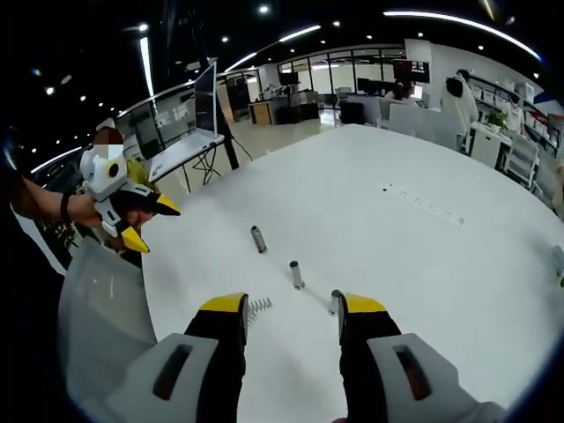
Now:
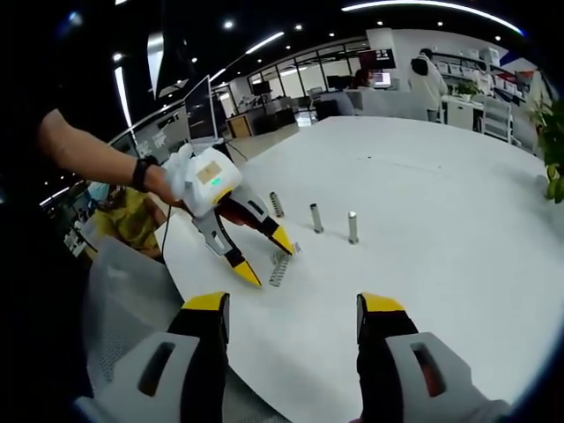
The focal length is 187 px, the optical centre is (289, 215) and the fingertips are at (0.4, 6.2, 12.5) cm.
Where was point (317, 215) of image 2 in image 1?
[298, 273]
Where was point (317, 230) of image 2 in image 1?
[297, 285]
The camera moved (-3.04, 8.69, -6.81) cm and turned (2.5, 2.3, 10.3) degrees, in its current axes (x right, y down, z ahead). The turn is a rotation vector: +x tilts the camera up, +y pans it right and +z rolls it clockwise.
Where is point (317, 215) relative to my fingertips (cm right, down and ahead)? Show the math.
In image 1: (298, 273)
Lens distortion: small
With the camera's turn undone = (298, 273) rotated by (-2.5, -2.3, -10.3) degrees = (302, 280)
Shift in y = 280 - 215 = 65 px
Pixels from centre = 280 - 215 = 65 px
Depth = (focal length · move down - pixels from centre · move ahead) / shift = (187 · 8.69 - 65 · (-6.81)) / 65 = (1625.03 - (-442.65)) / 65 = 2067.68 / 65 = 31.8 cm
Right of the camera = (x - centre x) · depth / focal length = (317 - 289) · 31.8 / 187 = 4.8 cm
Down from the camera = (y - centre y) · depth / focal length = (215 - 215) · 31.8 / 187 = 0.0 cm
From the fingertips = (right, down, depth) - fingertips = (4.8, 0.0, 31.8) - (0.4, 6.2, 12.5) = (4.4, -6.2, 19.3) cm
Would closing now pinch that exact spot? no
